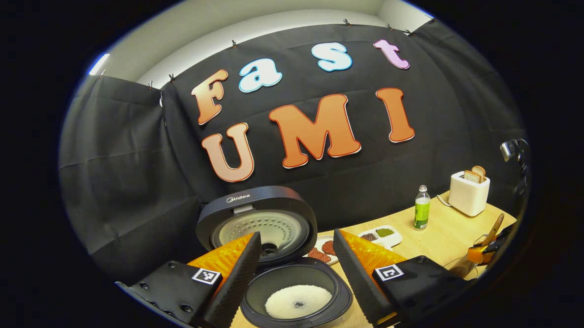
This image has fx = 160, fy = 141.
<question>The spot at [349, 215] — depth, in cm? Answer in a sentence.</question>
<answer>The range from the camera to the spot at [349, 215] is 65.9 cm.</answer>
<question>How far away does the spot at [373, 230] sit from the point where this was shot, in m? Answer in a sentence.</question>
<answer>The spot at [373, 230] has a depth from the camera of 0.534 m.</answer>
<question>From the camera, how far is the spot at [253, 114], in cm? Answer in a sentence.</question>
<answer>The depth of the spot at [253, 114] is 69.6 cm.</answer>
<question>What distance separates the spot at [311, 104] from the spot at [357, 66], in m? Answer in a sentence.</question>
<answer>The real-world distance between the spot at [311, 104] and the spot at [357, 66] is approximately 0.325 m.</answer>
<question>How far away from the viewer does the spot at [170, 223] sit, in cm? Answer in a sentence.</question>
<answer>The distance between the lens and the spot at [170, 223] is 59.7 cm.</answer>
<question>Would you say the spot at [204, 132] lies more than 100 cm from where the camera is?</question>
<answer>No.</answer>
